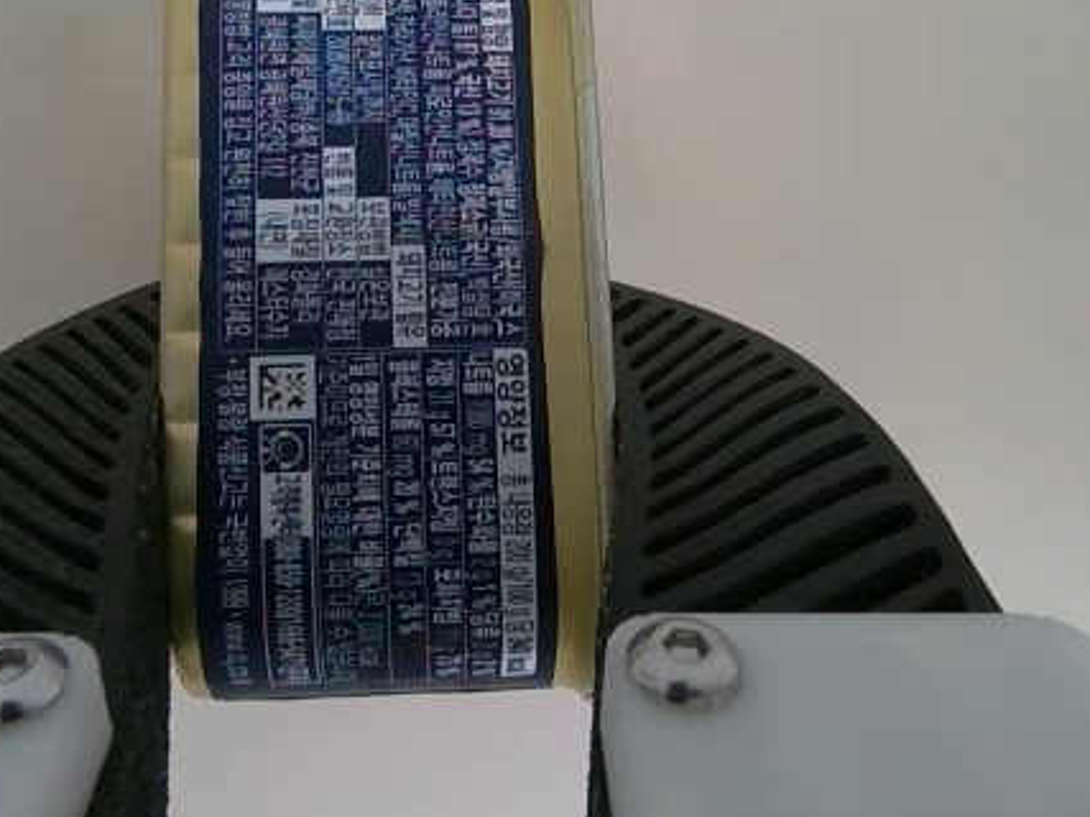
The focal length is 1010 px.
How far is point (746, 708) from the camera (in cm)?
5.9
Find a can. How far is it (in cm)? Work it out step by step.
Position in the image: (389, 353)
Opposite edges: (162, 316), (607, 306)
Apparent size = sqrt((607 - 162)**2 + (316 - 306)**2) = 445 px
Actual size ~ 4.5 cm
Distance from the camera = focal length * actual size / apparent size = 1010 * 4.5 / 445 = 10.2 cm
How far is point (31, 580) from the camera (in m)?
0.078
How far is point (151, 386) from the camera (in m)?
0.102
